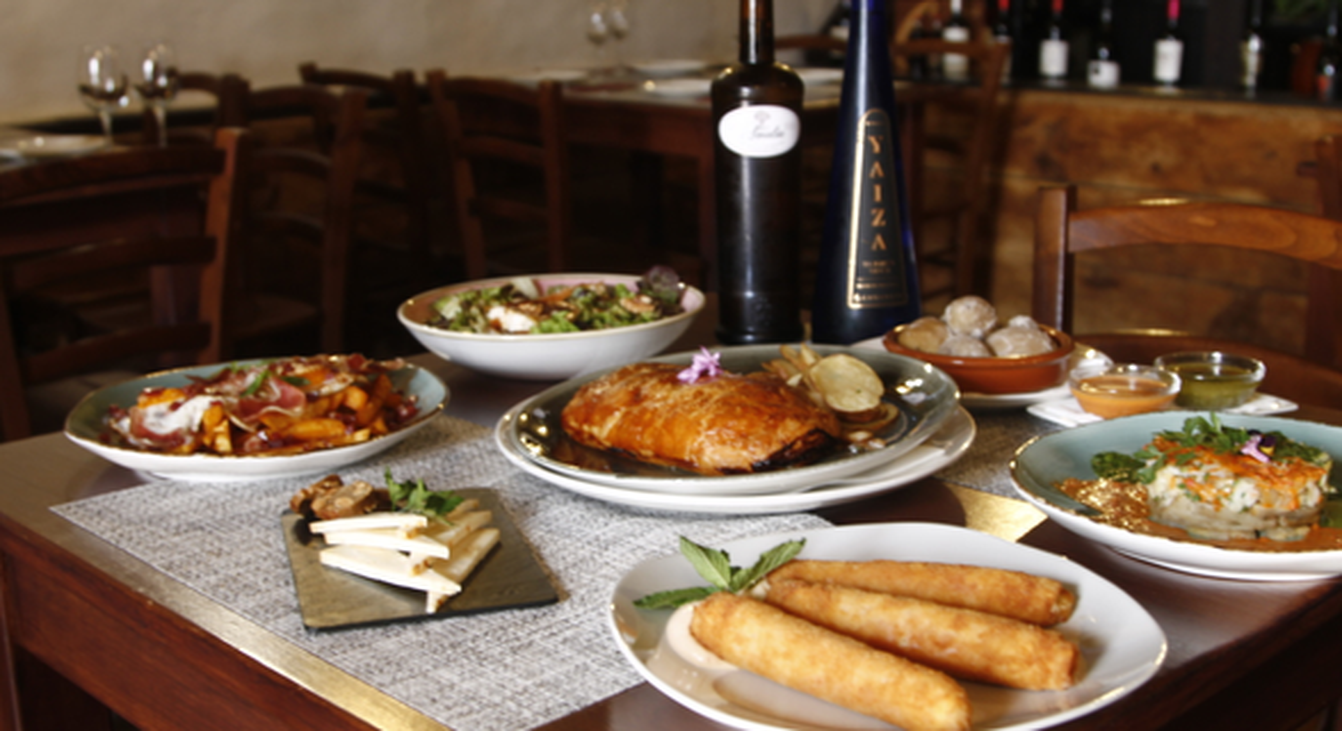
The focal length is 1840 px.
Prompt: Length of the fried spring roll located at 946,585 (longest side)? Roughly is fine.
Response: 15 centimeters.

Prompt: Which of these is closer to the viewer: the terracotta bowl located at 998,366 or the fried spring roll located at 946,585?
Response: The fried spring roll.

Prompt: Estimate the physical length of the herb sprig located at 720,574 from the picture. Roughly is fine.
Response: 9 centimeters.

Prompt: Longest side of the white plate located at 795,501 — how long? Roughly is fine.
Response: 27 centimeters.

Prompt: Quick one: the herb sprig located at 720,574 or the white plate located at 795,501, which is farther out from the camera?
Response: The white plate.

